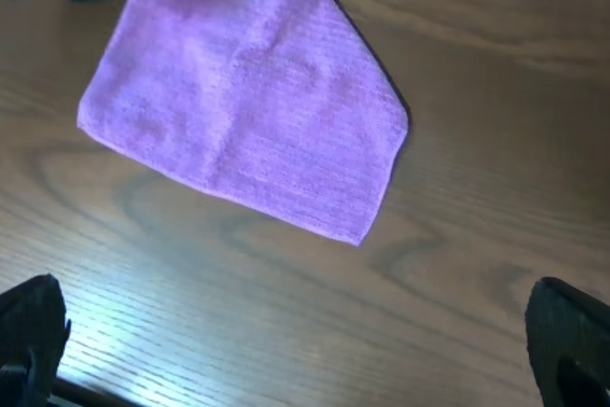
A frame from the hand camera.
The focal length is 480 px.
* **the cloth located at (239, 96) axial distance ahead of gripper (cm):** 34.0
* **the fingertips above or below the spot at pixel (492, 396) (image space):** above
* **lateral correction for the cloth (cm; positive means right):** -4.7
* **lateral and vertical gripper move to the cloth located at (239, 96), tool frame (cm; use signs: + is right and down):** -4.7, 7.4
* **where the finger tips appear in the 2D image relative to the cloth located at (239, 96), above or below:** below
